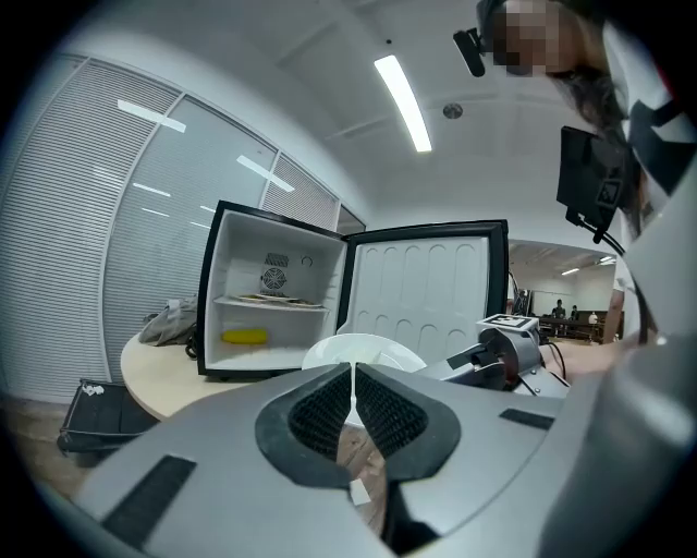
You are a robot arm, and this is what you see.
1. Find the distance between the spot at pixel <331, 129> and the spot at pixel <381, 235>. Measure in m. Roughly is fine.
2.75 meters
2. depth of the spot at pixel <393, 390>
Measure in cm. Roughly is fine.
7 centimeters
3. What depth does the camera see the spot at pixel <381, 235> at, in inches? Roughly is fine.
17 inches
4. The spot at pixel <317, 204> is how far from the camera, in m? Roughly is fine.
2.04 meters
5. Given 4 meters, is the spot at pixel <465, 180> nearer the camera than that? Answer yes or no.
yes
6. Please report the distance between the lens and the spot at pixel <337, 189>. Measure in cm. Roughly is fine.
232 centimeters
